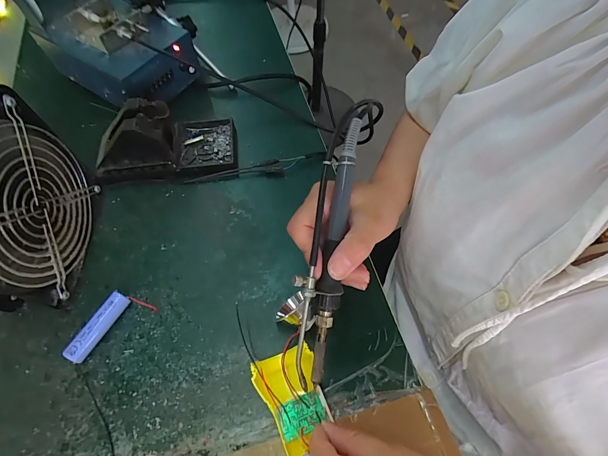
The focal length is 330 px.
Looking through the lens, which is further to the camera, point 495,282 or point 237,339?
point 237,339

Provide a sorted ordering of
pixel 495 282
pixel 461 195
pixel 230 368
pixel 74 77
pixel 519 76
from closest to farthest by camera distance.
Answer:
pixel 519 76
pixel 495 282
pixel 461 195
pixel 230 368
pixel 74 77

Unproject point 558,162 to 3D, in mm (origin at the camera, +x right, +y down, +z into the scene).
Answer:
(143, -37, 183)

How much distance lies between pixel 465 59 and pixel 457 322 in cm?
19.7

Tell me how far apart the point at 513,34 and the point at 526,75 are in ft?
0.08

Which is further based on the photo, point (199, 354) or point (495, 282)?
point (199, 354)

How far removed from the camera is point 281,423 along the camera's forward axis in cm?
24.9

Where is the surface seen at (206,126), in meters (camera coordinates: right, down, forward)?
(-0.119, -0.124, 0.400)

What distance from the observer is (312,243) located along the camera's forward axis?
0.24m

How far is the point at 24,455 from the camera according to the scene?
25.5 cm

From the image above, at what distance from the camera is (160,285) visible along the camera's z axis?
0.32 metres

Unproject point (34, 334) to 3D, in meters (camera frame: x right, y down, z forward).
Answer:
(-0.242, 0.096, 0.294)

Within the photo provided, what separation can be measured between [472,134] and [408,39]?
1307mm

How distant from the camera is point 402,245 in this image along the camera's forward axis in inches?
12.56

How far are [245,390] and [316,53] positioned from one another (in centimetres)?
103.3

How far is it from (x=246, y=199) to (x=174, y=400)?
206 mm

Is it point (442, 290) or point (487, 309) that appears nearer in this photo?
point (487, 309)

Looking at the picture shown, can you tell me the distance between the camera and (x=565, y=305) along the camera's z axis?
0.18 meters

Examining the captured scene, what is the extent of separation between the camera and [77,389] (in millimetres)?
278

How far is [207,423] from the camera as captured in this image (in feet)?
0.89

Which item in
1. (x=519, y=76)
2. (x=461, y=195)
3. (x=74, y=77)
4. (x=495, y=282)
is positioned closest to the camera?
(x=519, y=76)

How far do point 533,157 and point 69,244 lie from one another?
0.38m

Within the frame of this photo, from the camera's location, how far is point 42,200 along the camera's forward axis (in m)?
0.27
